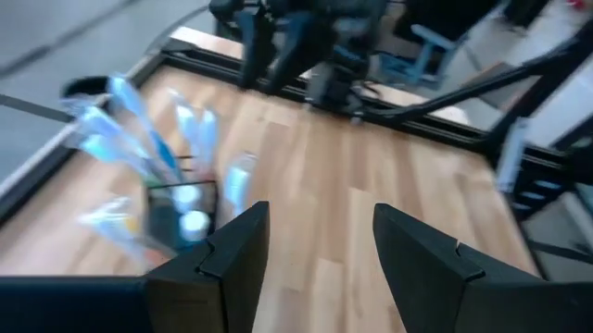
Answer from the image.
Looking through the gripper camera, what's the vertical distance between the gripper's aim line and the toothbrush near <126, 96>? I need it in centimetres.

2.7 cm up.

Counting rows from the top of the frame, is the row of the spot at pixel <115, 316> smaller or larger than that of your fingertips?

Larger.

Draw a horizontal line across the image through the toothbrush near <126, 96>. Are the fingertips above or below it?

Below.

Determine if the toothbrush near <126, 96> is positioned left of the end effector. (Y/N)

Y.

